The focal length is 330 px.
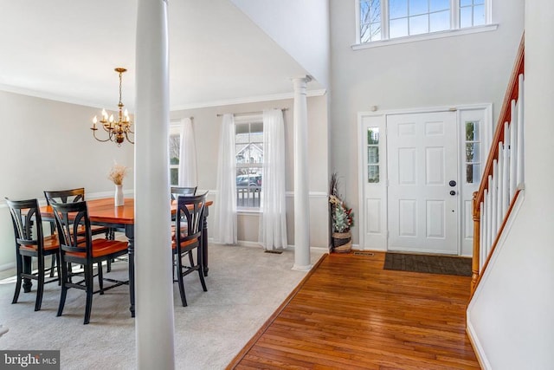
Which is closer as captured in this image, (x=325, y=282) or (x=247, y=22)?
(x=247, y=22)

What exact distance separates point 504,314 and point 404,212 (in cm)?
316

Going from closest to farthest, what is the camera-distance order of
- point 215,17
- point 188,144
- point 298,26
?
point 215,17 < point 298,26 < point 188,144

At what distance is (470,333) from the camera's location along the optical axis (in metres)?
2.43

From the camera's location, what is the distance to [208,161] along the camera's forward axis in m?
5.59

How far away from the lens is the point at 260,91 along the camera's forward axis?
15.5ft

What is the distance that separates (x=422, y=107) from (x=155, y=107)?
4.11 m

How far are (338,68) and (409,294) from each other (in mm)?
3424

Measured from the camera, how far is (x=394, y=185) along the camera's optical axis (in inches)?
192

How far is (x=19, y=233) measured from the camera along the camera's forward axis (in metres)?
3.15

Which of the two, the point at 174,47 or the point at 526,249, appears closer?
the point at 526,249

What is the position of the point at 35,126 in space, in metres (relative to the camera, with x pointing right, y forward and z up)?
(-3.33, 4.48, 0.80)

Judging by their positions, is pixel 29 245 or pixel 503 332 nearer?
pixel 503 332

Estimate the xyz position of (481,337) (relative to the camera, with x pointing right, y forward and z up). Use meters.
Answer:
(1.36, 2.16, -1.01)

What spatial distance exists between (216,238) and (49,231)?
7.85ft

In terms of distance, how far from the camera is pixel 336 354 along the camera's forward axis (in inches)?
89.4

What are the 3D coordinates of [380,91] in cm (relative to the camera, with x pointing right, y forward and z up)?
(155, 488, 140)

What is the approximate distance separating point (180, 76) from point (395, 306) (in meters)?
3.42

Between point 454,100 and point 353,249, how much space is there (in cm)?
259

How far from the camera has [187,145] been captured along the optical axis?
218 inches

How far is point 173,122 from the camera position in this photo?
5.80 meters

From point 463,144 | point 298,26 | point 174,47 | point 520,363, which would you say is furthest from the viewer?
point 463,144

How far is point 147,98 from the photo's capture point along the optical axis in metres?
1.70
